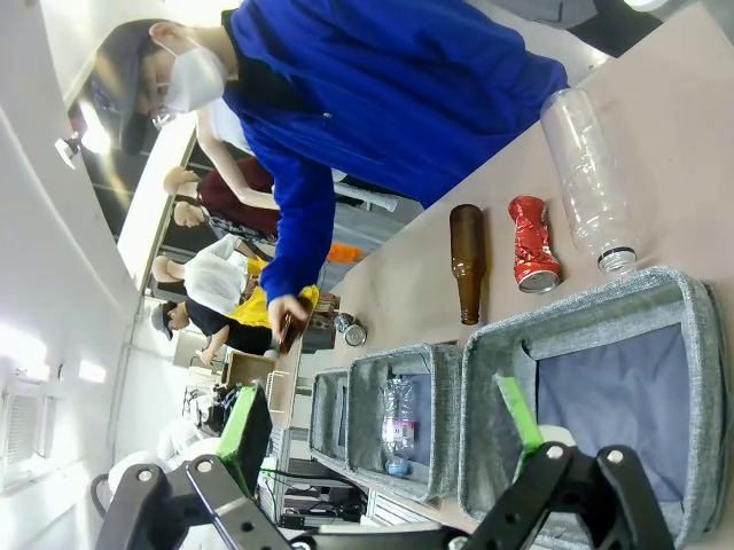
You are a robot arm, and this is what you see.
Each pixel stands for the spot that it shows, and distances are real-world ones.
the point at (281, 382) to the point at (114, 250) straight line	107.1 inches
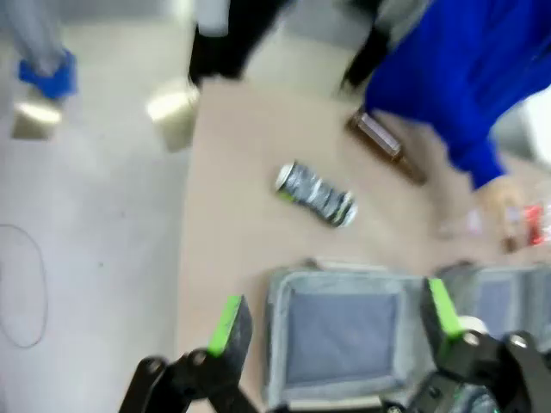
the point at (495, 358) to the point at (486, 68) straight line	24.3 inches
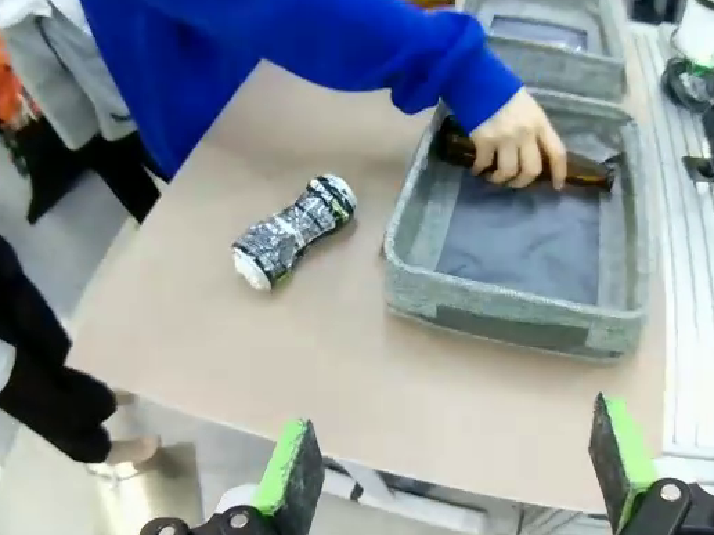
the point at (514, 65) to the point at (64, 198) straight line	77.8 inches
